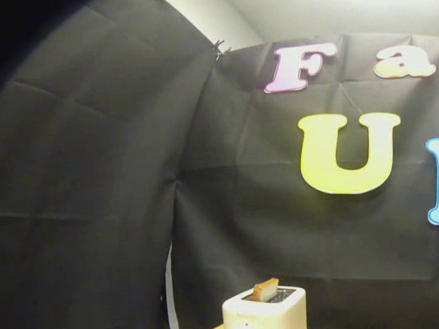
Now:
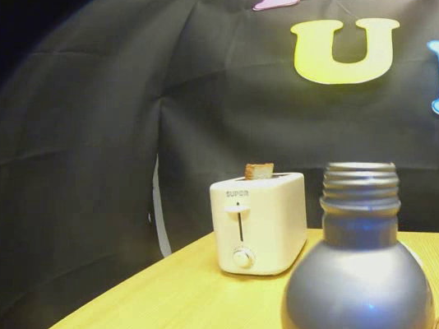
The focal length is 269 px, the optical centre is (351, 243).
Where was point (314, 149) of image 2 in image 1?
[317, 258]
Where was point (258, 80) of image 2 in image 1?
[268, 182]
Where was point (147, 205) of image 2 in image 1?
[159, 286]
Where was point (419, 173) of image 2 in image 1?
[414, 283]
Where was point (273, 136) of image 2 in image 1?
[279, 242]
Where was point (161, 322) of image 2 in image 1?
out of view
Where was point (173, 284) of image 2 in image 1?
out of view
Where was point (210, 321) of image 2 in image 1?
out of view
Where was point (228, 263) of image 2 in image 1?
out of view
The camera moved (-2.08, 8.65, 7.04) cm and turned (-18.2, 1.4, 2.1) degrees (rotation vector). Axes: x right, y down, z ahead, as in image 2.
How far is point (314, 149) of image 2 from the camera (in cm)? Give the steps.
Same point in image 1: (317, 258)
Lens distortion: too large to triangulate
Depth by eye ≈ 63.0 cm
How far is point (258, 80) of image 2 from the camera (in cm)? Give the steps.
Same point in image 1: (268, 182)
Lens distortion: too large to triangulate
Depth by eye ≈ 56.3 cm
